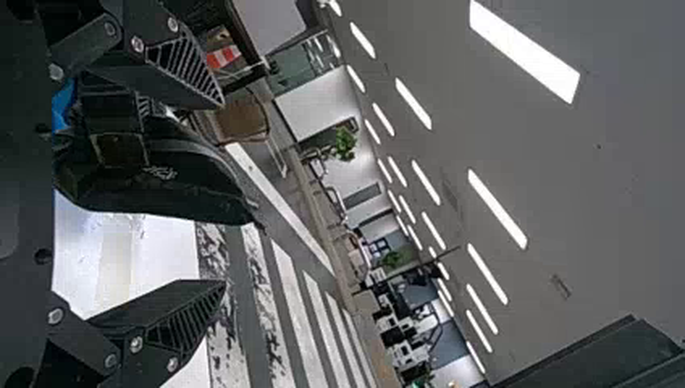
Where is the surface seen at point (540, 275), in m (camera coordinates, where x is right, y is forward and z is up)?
(2.430, 4.406, -1.053)

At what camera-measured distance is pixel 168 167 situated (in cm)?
27.3

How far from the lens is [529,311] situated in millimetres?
5359

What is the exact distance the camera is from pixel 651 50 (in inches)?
71.57

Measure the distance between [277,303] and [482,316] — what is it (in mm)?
6203

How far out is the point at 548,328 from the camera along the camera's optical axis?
16.078 ft

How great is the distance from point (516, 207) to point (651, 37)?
2.65 metres

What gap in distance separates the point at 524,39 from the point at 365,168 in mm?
6234

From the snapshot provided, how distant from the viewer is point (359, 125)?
839.0cm

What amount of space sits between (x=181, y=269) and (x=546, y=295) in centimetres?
498.0

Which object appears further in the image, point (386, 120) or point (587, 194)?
point (386, 120)

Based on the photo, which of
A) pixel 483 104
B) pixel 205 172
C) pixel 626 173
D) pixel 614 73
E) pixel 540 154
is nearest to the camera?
pixel 205 172

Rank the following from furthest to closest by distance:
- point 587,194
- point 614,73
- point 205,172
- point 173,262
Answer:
1. point 587,194
2. point 614,73
3. point 173,262
4. point 205,172

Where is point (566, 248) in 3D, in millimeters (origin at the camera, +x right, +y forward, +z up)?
(2203, 3518, -564)

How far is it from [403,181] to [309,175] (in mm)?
2227

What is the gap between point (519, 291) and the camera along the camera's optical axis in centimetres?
539.5

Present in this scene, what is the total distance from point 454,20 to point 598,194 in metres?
2.17

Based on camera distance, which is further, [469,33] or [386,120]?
[386,120]

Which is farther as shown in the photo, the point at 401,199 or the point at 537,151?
the point at 401,199

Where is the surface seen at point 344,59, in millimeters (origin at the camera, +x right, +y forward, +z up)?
(-71, 7997, 3046)

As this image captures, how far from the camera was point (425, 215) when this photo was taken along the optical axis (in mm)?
8005

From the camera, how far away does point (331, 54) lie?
7935 mm

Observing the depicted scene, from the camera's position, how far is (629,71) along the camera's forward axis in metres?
1.98
